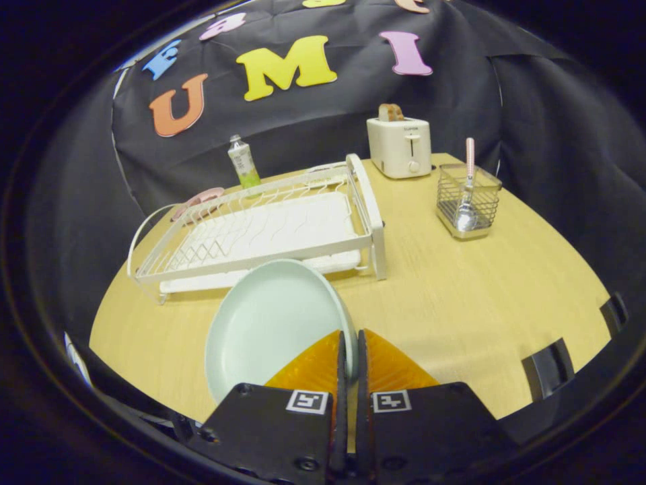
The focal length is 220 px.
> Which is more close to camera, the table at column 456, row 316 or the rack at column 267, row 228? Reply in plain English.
Out of the table at column 456, row 316 and the rack at column 267, row 228, closest to the camera is the table.
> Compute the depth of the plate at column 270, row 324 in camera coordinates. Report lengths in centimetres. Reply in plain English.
From the viewpoint of this photo, the plate at column 270, row 324 is 20.4 cm away.
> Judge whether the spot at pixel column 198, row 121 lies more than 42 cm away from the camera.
Yes
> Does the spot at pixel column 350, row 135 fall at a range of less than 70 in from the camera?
Yes
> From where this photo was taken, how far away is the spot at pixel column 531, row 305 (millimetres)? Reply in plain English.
In camera coordinates, the spot at pixel column 531, row 305 has a depth of 142 mm.
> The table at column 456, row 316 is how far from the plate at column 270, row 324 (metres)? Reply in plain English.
The distance separating the plate at column 270, row 324 and the table at column 456, row 316 is roughly 0.188 m.
